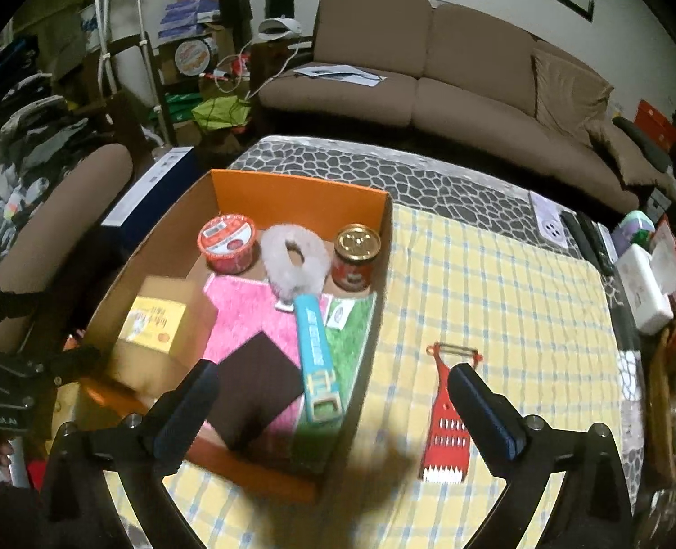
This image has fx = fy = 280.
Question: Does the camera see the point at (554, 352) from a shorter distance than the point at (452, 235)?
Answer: Yes

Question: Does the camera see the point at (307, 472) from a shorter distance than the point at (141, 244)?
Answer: Yes

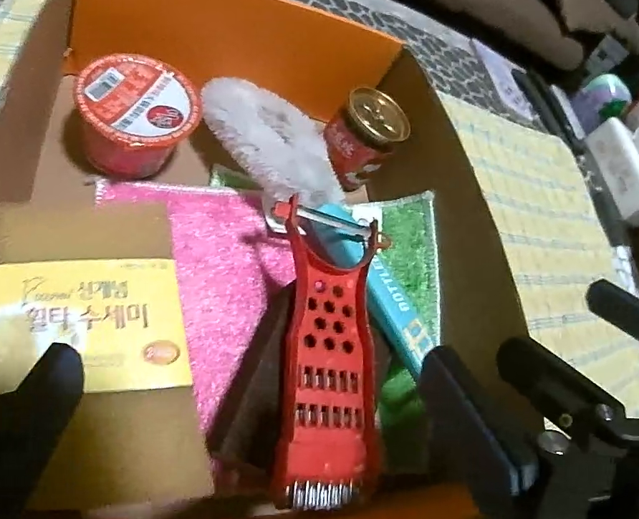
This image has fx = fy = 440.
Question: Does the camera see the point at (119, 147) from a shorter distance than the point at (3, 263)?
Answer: No

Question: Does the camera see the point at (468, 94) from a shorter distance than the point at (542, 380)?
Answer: No

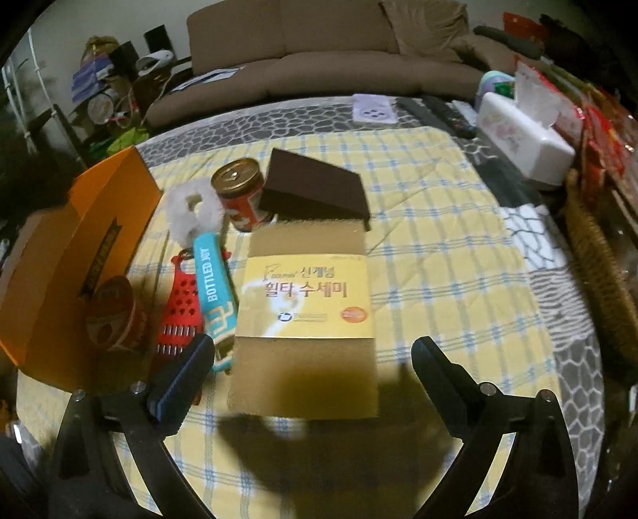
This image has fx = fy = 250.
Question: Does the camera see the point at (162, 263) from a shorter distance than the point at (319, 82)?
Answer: Yes

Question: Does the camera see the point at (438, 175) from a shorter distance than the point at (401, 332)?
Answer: No

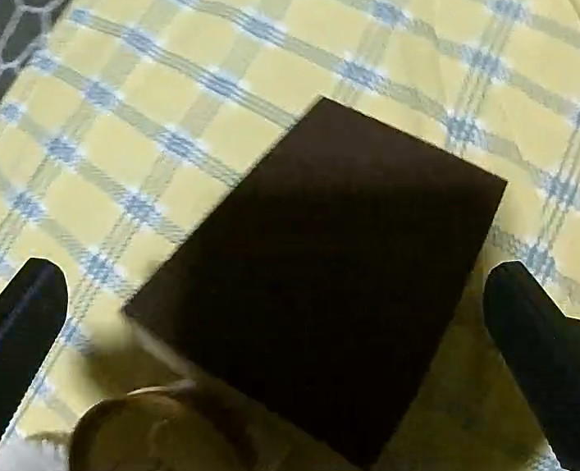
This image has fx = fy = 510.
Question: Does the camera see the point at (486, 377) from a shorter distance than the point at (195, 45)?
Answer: Yes

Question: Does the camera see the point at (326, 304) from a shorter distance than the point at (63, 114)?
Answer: Yes

